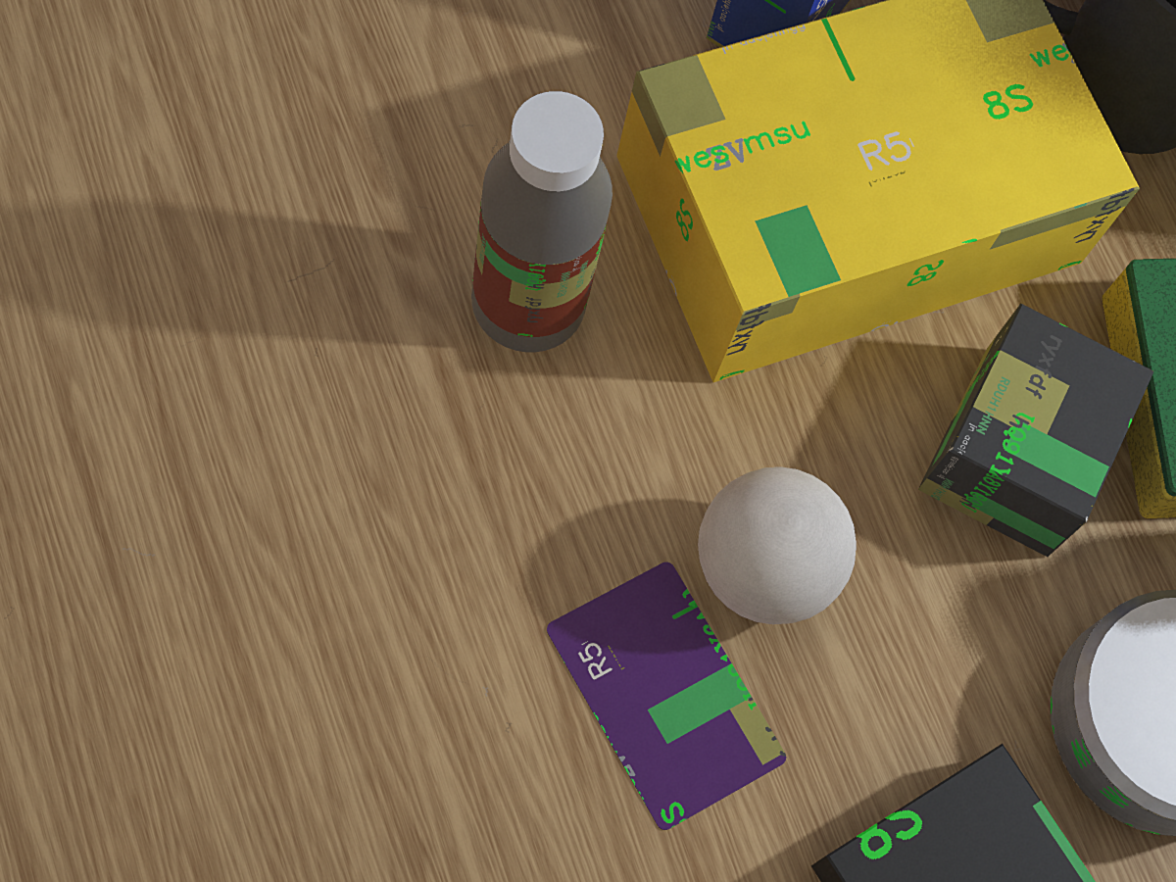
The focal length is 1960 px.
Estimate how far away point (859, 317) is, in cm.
74.7
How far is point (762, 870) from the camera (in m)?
0.693
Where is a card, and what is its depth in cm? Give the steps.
Location: (665, 695)
Edges: (608, 592), (725, 796)
Apparent span = √((725 - 608)² + (796 - 592)²) = 235 px
Actual span ≈ 8.5 cm
Depth = focal length × actual span / apparent span = 1960 × 8.5 / 235 = 70.9 cm
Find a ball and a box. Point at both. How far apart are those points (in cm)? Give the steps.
Ball: at (777, 545), depth ≈ 67.7 cm
Box: at (1037, 431), depth ≈ 71.3 cm
Offset across the image ≈ 10.6 cm
Depth offset = 71.3 - 67.7 = 3.6 cm
Straight-line distance = √(offset across the image² + depth offset²) = √(10.6² + 3.6²) = 11.2 cm
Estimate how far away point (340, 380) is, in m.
0.741
